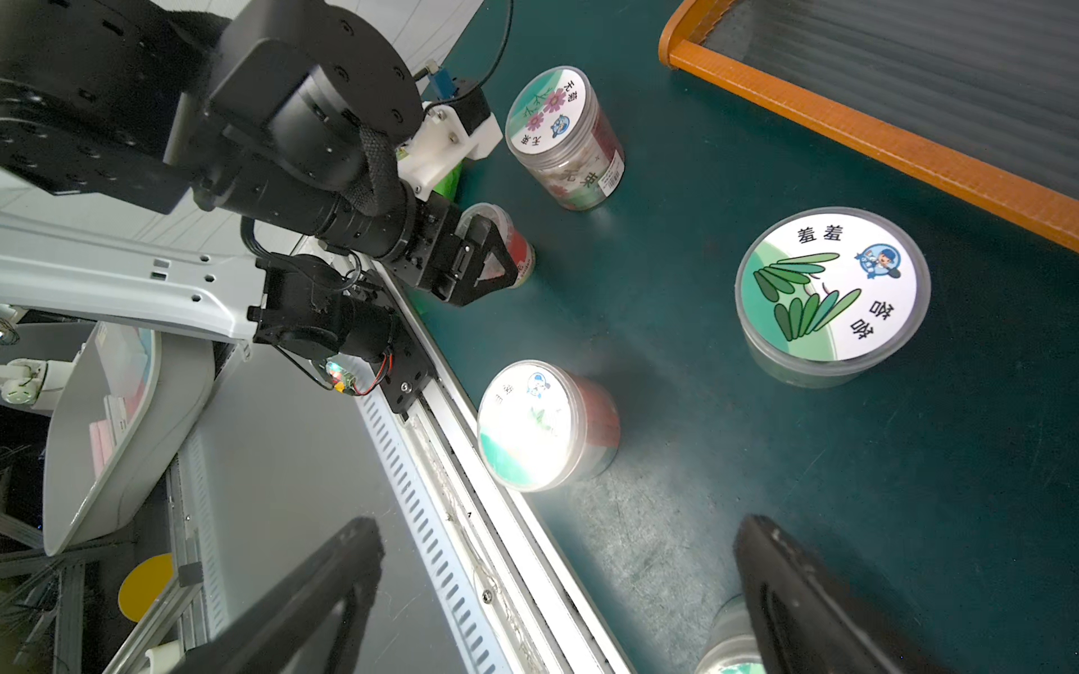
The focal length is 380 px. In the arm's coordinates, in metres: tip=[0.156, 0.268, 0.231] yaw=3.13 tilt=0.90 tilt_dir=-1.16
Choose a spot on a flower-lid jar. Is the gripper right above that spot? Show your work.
Flower-lid jar: pixel (560, 133)
Spot straight below the gripper: (694, 494)
Gap right in the picture ≈ -0.059 m
Gap up in the picture ≈ 0.257 m
Picture right, in the arm's axes = (cos(yaw), sin(yaw)) = (cos(3.13), sin(3.13)) = (-1.000, 0.012)
Picture up, in the arm's axes = (-sin(yaw), cos(yaw)) = (-0.012, -1.000)
Move = gap right × picture right + gap up × picture up = -0.059 × (-1.000, 0.012) + 0.257 × (-0.012, -1.000) = (0.056, -0.258) m
Goal = tip + move = (0.156, 0.268) + (0.056, -0.258) = (0.212, 0.010) m
Length of the move = √(0.056² + (-0.258)²) = 0.264 m
Lined up (within 0.02 m)? 0.264 ≥ 0.02, so no
